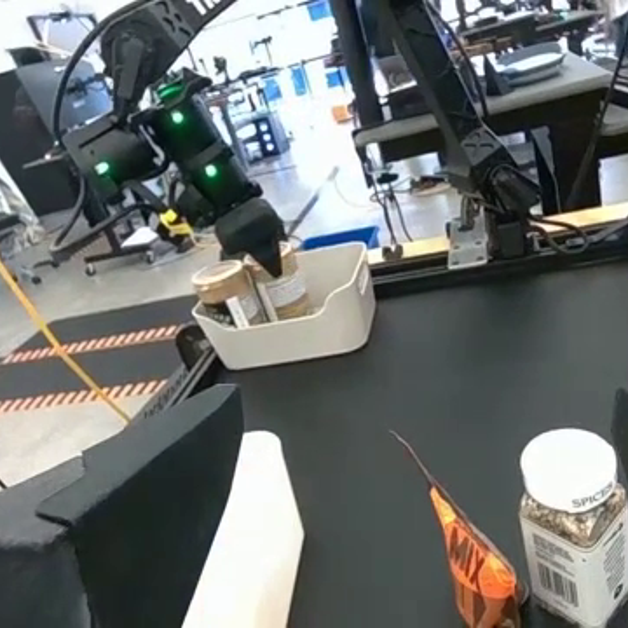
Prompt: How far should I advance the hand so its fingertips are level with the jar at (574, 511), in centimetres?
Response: Approximately 11.9 centimetres.

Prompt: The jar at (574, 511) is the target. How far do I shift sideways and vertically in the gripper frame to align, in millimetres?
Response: Go 80 millimetres right and 118 millimetres down.

